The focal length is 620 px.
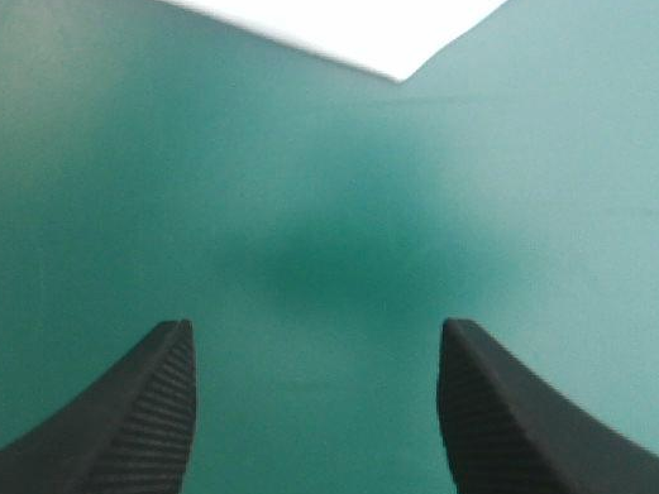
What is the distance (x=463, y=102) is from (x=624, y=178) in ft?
0.160

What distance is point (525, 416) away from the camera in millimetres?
87

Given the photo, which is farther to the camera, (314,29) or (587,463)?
(314,29)

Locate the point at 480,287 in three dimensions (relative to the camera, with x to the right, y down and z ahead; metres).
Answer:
(0.044, 0.012, 0.185)

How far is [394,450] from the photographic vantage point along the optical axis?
0.639ft

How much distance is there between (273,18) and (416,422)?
12.7 cm

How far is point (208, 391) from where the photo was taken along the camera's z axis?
0.197 meters

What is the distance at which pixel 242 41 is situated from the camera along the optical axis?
0.178 m

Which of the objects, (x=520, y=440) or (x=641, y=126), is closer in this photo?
(x=520, y=440)

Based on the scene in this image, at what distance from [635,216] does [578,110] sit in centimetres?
3.4

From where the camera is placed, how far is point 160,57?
181mm

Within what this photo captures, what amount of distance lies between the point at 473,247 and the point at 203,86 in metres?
0.092

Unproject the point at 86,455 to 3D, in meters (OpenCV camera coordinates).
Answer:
(-0.029, 0.025, 0.076)

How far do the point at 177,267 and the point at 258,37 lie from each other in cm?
7.3

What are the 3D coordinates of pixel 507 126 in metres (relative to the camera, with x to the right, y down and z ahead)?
(0.050, -0.034, 0.177)

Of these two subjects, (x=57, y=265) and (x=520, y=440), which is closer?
(x=520, y=440)

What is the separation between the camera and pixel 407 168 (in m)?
0.181

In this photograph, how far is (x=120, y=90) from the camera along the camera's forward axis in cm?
18.3

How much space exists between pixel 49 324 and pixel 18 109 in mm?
68

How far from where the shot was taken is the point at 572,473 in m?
0.074

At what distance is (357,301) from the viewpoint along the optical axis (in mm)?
189
